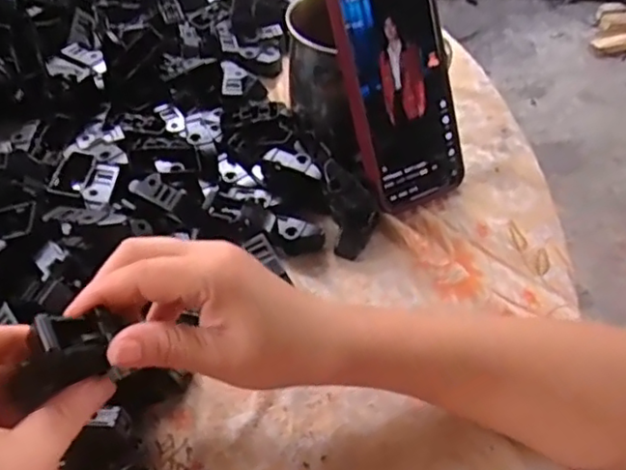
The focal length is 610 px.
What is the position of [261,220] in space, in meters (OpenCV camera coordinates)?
(-0.034, -0.009, 0.401)

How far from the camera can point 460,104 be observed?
1.737 feet

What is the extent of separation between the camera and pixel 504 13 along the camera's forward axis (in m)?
1.712

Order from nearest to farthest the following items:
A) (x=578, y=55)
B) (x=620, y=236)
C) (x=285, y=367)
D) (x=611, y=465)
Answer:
1. (x=285, y=367)
2. (x=611, y=465)
3. (x=620, y=236)
4. (x=578, y=55)

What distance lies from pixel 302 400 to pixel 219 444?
0.182 ft

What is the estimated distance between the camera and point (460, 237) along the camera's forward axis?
43.3 centimetres

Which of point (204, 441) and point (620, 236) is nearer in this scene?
point (204, 441)

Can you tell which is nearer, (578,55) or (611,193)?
(611,193)

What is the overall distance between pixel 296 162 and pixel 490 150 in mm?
165

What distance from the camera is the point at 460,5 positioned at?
1783mm

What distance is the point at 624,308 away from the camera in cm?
129.4

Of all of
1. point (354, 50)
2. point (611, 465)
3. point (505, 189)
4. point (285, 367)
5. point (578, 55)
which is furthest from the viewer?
point (578, 55)

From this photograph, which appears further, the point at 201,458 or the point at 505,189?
the point at 505,189

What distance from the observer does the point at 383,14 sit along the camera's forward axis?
1.337 feet

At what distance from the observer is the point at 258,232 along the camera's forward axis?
1.308 ft

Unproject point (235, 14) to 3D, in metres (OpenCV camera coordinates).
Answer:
(-0.070, -0.195, 0.557)

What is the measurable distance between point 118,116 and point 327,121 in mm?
164

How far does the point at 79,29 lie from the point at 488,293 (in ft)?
1.264

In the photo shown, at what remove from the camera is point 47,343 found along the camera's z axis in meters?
0.237

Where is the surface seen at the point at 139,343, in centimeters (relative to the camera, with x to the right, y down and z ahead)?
(-7.4, 4.6, 25.2)

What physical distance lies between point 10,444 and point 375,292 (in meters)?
0.243

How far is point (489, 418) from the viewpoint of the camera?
31.3 cm

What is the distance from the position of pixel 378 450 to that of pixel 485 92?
332 mm
